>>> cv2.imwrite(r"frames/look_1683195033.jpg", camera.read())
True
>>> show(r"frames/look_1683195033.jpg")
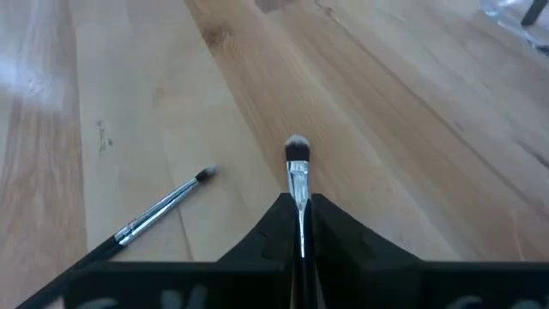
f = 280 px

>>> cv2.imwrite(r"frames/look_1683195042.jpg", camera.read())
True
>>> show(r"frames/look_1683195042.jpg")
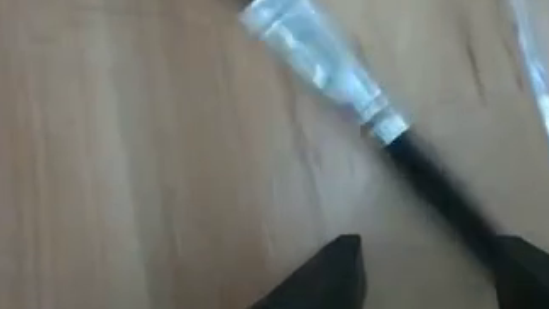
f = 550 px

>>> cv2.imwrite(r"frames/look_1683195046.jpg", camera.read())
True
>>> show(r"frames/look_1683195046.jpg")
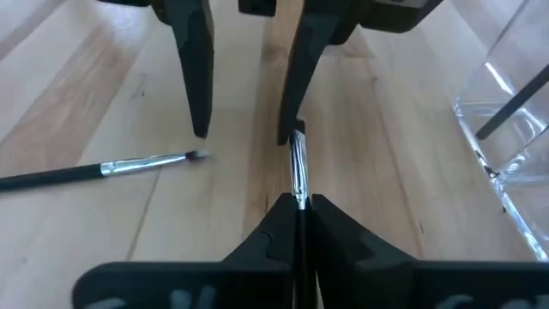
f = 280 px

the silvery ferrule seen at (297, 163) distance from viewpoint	5.6 inches
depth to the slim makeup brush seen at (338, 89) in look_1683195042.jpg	4.7 inches
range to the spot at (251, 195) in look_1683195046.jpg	5.2 inches
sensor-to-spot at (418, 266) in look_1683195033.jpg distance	1.5 inches
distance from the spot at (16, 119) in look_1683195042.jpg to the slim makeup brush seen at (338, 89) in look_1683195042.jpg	2.5 inches
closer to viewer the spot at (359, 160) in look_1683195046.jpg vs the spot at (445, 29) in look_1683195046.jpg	the spot at (359, 160) in look_1683195046.jpg
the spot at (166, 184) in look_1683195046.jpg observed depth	5.3 inches
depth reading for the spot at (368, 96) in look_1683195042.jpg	4.7 inches
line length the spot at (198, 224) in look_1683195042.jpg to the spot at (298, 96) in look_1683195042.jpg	1.3 inches
